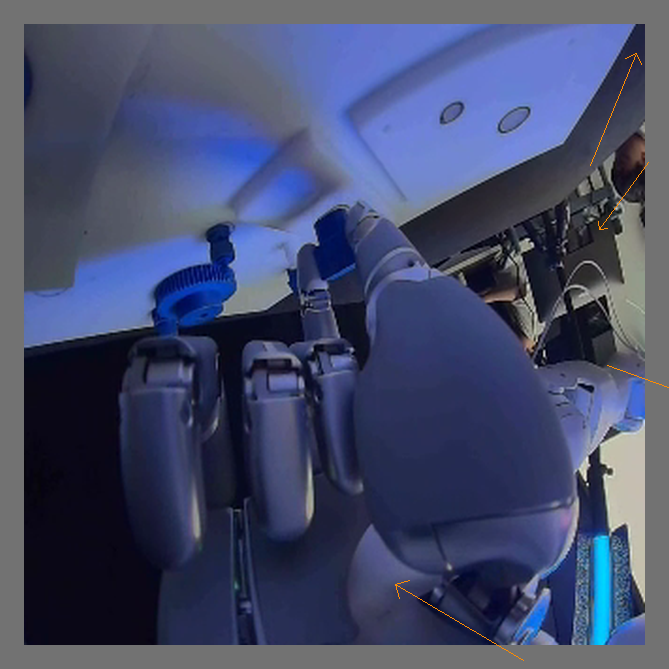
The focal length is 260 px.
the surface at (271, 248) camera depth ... 18.0 cm.
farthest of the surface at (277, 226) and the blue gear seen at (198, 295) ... The blue gear seen at (198, 295).
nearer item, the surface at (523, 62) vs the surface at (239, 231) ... The surface at (523, 62).
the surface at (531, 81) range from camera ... 6.9 cm.
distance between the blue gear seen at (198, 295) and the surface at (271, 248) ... 5.9 cm.
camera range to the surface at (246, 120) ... 7.5 cm.
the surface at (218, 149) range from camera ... 8.1 cm.
